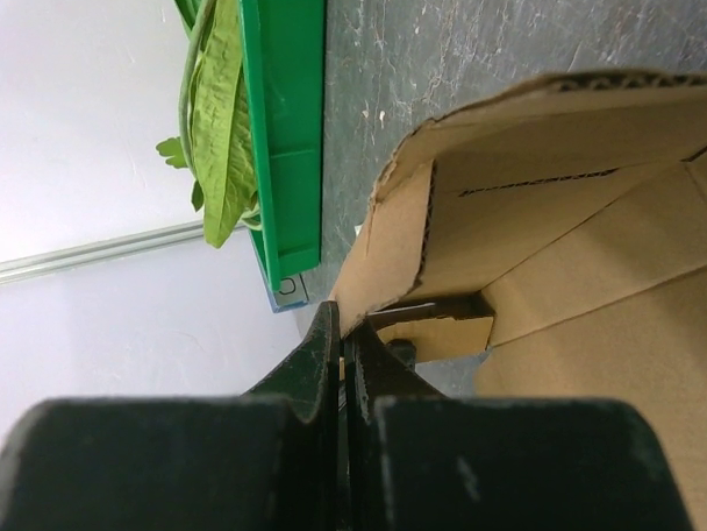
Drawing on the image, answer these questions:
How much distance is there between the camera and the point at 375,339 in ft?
0.368

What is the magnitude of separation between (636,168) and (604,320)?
0.185 ft

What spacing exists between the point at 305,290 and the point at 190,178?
1.150 ft

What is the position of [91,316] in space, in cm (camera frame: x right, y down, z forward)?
(-49.8, 9.6, 85.3)

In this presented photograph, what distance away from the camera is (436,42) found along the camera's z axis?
0.200 metres

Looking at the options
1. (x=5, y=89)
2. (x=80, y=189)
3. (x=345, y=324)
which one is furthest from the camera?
(x=80, y=189)

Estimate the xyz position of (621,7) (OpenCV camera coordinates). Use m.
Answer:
(0.071, -0.068, 0.118)

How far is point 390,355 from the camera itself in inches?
3.98

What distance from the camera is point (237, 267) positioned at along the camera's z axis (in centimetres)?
94.6

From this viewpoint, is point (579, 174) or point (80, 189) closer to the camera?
point (579, 174)

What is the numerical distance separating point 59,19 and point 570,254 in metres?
0.624

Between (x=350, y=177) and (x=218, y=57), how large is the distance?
13.1 centimetres

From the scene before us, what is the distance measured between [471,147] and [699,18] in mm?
72

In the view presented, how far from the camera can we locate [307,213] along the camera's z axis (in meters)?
0.447

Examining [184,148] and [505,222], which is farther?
[184,148]

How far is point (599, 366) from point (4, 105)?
74.0 cm

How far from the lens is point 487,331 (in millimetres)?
206

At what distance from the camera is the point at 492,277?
0.617 feet

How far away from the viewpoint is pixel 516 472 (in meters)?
0.031

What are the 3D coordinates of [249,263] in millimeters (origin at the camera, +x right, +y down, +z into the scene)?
(-219, -4, 954)

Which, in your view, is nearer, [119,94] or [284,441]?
[284,441]

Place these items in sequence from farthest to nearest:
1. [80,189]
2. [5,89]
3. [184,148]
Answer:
[80,189] > [5,89] > [184,148]

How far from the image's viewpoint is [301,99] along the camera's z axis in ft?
1.145
